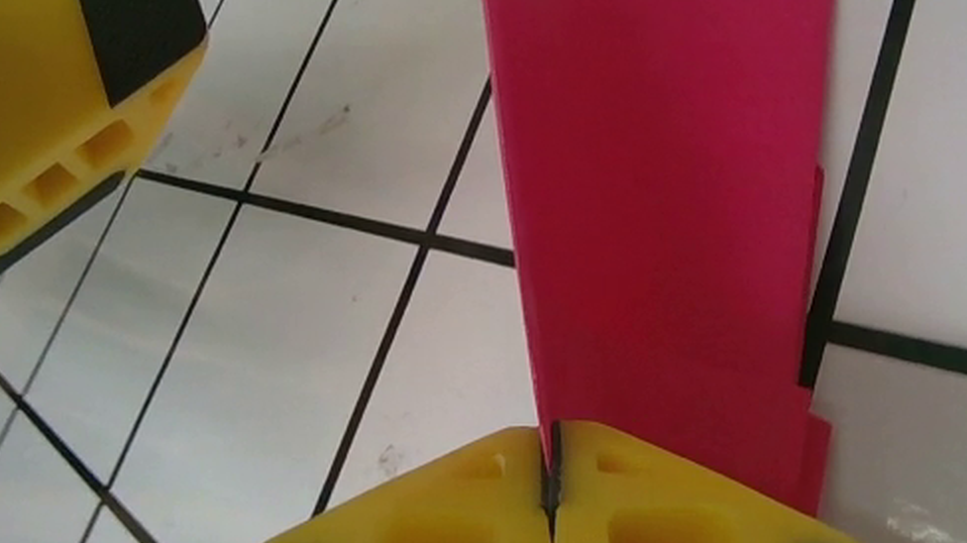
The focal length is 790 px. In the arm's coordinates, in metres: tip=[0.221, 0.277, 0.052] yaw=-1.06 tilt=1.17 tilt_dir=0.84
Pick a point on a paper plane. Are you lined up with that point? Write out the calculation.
Paper plane: pixel (676, 153)
Going straight down, the gripper lands at: (723, 523)
Error right in the image ≈ 0.004 m
Error up in the image ≈ 0.066 m
Image right, in the arm's axes = (cos(yaw), sin(yaw)) = (cos(-1.06), sin(-1.06)) = (0.489, -0.872)
Image up, in the arm's axes = (-sin(yaw), cos(yaw)) = (0.872, 0.489)
Move = error right × image right + error up × image up = 0.004 × (0.489, -0.872) + 0.066 × (0.872, 0.489) = (0.060, 0.029) m
Target = tip + move = (0.221, 0.277) + (0.060, 0.029) = (0.281, 0.306) m
Length of the move = √(0.060² + 0.029²) = 0.067 m
Lined up (within 0.02 m)? 0.067 ≥ 0.02, so no
